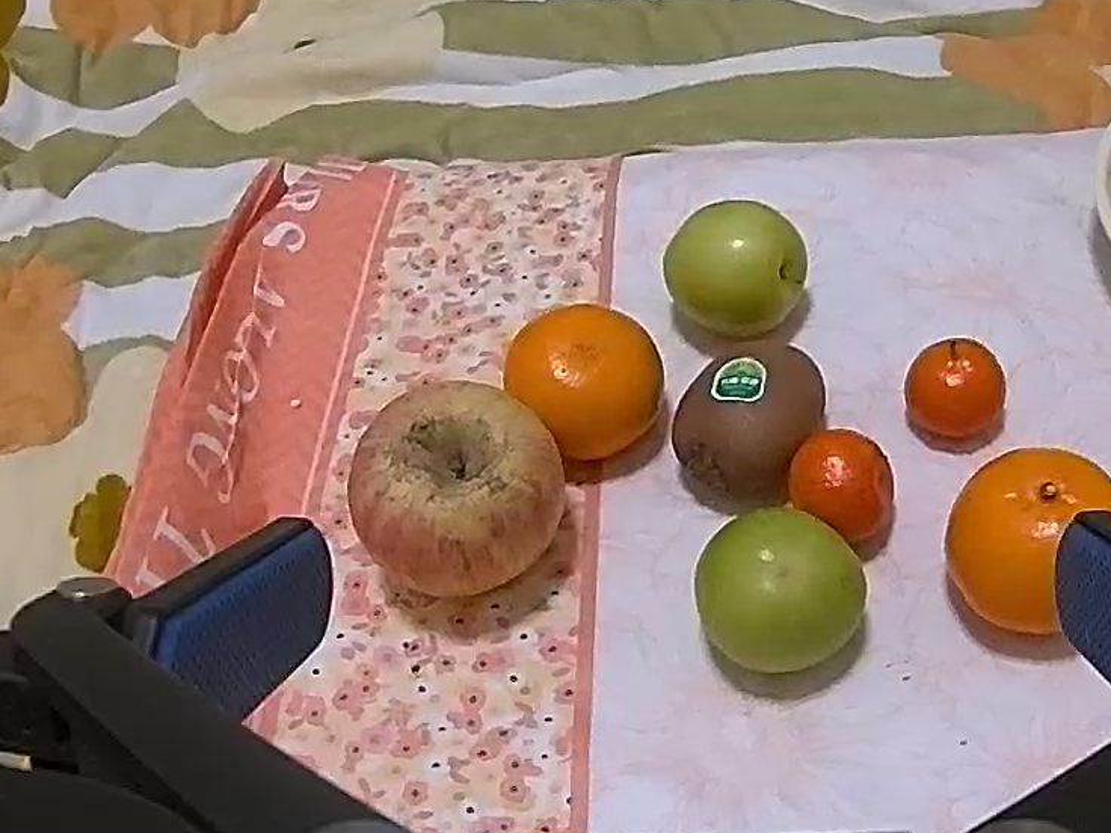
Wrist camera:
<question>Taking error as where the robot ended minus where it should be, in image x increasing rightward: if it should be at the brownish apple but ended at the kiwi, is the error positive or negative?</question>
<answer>positive</answer>
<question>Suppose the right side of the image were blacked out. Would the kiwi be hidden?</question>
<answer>yes</answer>
